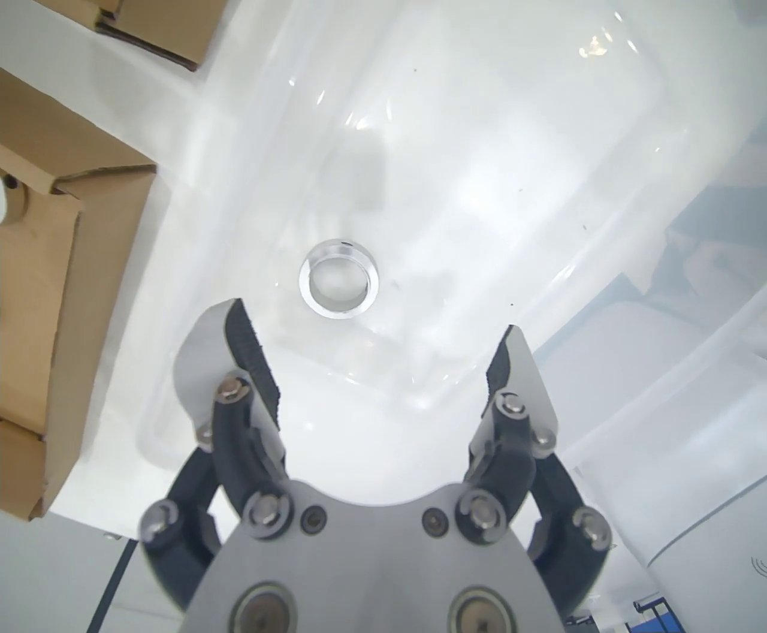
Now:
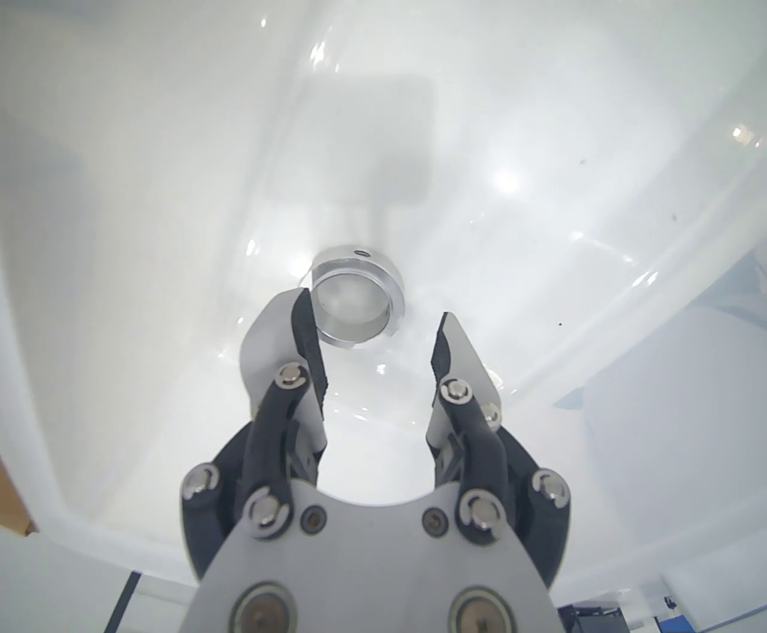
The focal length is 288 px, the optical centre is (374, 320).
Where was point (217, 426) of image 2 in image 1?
hidden
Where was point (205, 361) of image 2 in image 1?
hidden
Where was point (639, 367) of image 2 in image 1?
[577, 349]
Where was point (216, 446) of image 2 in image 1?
hidden
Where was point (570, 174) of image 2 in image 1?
[513, 197]
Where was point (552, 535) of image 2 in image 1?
on the gripper
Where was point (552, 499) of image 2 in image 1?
on the gripper
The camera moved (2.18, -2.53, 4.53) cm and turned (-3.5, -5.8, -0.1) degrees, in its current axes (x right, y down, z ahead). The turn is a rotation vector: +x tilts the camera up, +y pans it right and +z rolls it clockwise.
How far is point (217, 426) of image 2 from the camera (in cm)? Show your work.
In image 1: hidden, so can't triangulate
Estimated depth ≈ 20.8 cm
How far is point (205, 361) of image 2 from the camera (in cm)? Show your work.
In image 1: hidden, so can't triangulate
Estimated depth ≈ 17.2 cm
